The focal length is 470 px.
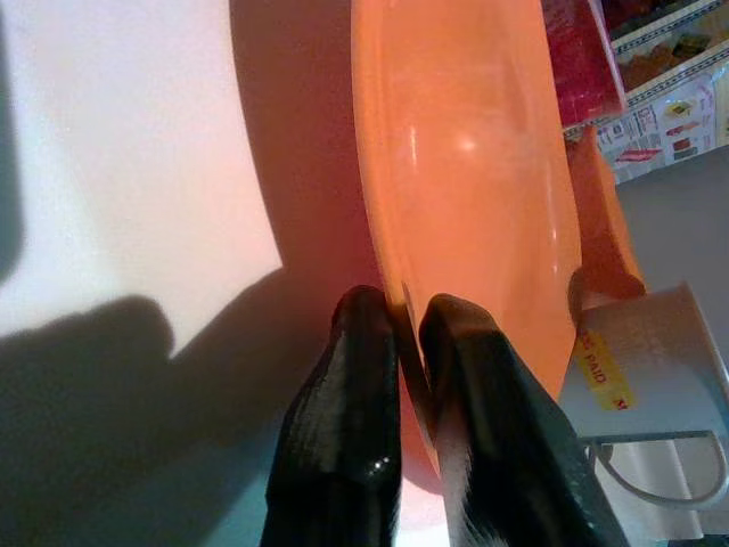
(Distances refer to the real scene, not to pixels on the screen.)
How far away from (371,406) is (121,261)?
0.159ft

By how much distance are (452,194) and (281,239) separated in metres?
0.078

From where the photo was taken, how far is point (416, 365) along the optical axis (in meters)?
0.091

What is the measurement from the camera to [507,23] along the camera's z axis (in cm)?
17.6

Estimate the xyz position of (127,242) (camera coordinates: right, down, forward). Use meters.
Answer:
(-0.041, -0.005, 0.079)

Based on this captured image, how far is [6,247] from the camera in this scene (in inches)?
2.59

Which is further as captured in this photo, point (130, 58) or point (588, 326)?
point (588, 326)

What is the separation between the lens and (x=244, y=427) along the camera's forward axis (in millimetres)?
89

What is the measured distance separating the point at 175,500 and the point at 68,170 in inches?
2.23

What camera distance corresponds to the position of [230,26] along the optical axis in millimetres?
105

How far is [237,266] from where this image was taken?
0.095 meters

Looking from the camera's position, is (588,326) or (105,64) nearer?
(105,64)

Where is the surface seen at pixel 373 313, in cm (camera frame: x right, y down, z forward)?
(0.1, 0.7, 8.4)

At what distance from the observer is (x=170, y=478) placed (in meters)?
0.077

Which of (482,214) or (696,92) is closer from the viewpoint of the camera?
(482,214)

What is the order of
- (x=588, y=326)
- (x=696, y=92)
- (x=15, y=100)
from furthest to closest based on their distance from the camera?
(x=696, y=92) → (x=588, y=326) → (x=15, y=100)

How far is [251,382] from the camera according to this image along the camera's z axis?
3.60 inches

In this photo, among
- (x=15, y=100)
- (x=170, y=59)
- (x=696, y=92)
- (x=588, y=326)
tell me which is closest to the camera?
(x=15, y=100)

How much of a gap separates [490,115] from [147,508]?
17.1 centimetres

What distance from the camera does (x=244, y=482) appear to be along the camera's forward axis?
0.086 metres

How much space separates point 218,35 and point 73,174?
0.048 metres

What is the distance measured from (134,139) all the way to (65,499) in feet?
0.193

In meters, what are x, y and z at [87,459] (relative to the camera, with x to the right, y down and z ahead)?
(-0.042, 0.028, 0.069)
